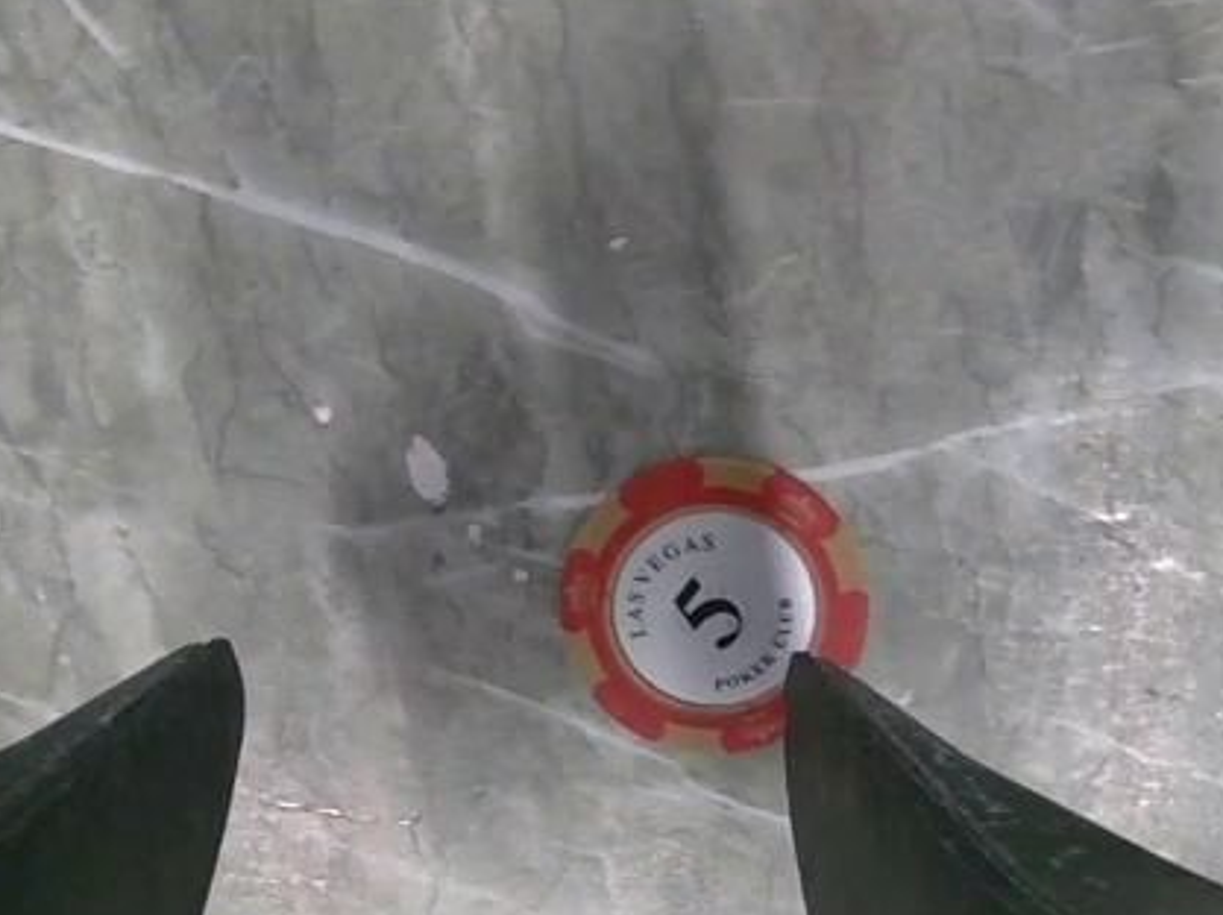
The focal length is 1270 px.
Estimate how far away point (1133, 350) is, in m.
0.155
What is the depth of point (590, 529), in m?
0.164
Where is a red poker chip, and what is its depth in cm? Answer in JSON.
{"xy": [714, 570], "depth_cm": 16.3}
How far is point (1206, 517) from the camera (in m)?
0.158
